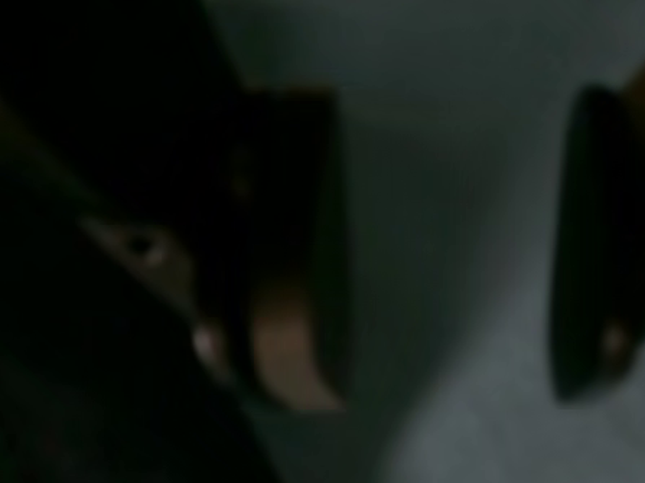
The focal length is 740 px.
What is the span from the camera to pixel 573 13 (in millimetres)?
170

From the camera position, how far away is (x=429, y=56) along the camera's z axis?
0.610ft

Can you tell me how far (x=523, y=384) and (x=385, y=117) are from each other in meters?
0.078

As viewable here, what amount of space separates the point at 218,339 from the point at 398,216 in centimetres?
10.8

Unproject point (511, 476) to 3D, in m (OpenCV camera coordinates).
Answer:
(0.047, 0.061, 0.183)

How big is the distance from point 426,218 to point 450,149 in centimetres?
1.9

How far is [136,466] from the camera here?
0.210 metres

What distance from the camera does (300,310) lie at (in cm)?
8.8

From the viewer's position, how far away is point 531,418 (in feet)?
0.589

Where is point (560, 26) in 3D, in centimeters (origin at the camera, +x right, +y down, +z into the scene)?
(5.5, -5.0, 17.1)

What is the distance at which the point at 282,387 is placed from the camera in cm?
9.5

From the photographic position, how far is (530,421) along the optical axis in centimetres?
18.0

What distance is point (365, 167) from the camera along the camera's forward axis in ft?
0.643

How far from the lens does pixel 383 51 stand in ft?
0.627

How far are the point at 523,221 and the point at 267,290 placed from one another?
0.345 ft

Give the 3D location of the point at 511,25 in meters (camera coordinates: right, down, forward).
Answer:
(0.044, -0.052, 0.176)

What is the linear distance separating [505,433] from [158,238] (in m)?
0.127
